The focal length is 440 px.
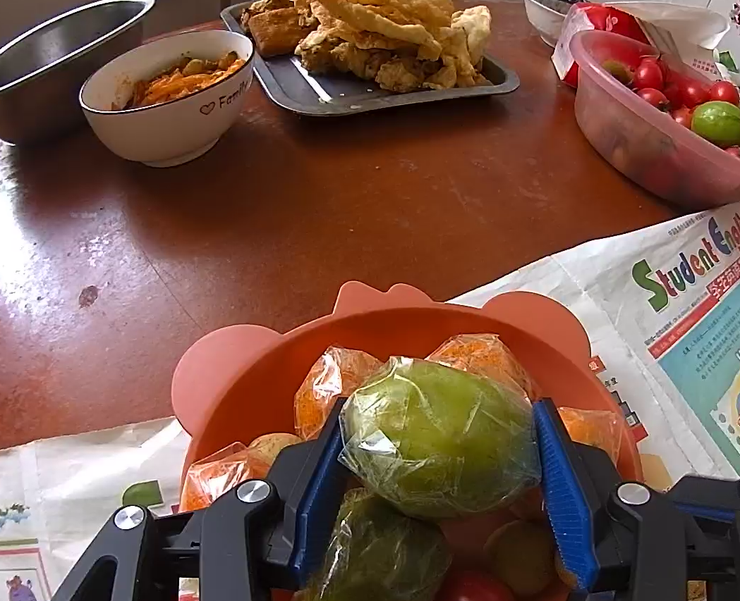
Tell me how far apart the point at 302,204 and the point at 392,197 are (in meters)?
0.051

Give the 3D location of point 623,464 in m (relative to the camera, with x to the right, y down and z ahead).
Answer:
(0.090, 0.060, 0.130)

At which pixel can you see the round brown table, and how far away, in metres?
[274, 222], 0.224 metres

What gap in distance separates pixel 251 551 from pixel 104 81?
0.293 m

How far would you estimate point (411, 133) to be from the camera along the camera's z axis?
281 millimetres

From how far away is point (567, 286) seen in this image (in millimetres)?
207

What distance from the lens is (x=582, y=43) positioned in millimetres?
265

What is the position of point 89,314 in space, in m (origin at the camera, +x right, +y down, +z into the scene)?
(-0.140, 0.006, 0.183)

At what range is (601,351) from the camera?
18.5 centimetres

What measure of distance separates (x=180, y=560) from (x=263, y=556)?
20mm

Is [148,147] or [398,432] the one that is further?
[148,147]

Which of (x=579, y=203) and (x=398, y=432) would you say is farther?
(x=579, y=203)

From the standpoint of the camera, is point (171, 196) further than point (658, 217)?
No

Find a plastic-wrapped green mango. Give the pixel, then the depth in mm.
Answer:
(438,438), 90 mm

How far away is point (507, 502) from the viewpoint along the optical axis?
0.093m

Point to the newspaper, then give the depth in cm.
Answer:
(724, 308), 21.1 cm

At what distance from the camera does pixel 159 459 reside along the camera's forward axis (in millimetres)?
144

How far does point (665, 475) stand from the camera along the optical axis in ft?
0.492

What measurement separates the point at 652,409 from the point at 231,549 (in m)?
0.189

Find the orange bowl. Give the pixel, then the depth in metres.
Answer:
[207, 413], 0.133 metres

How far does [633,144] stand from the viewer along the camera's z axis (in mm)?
250
